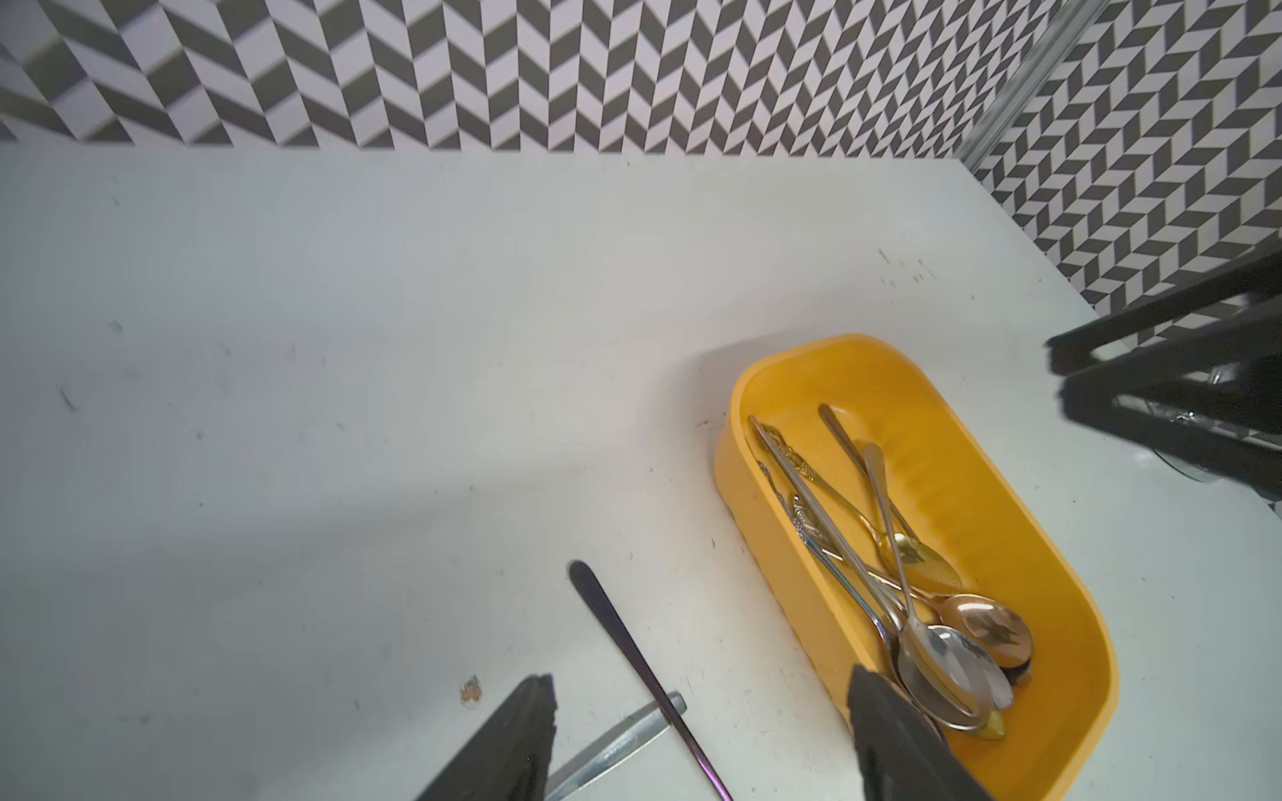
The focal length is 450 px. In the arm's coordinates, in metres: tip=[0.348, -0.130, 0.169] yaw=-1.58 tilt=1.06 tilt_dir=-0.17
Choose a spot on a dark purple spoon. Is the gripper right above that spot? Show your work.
Dark purple spoon: at (646, 667)
Going straight down, the gripper lands at: (593, 717)
Error right in the picture ≈ 0.026 m
Error up in the picture ≈ 0.021 m
Picture right, in the arm's axes = (cos(yaw), sin(yaw)) = (cos(-1.58), sin(-1.58)) = (-0.009, -1.000)
Picture up, in the arm's axes = (-sin(yaw), cos(yaw)) = (1.000, -0.009)
Move = error right × picture right + error up × picture up = 0.026 × (-0.009, -1.000) + 0.021 × (1.000, -0.009) = (0.021, -0.026) m
Target = tip + move = (0.348, -0.130) + (0.021, -0.026) = (0.369, -0.156) m
Distance to move = √(0.021² + (-0.026)²) = 0.033 m
Lined up (within 0.02 m)? 0.033 ≥ 0.02, so no
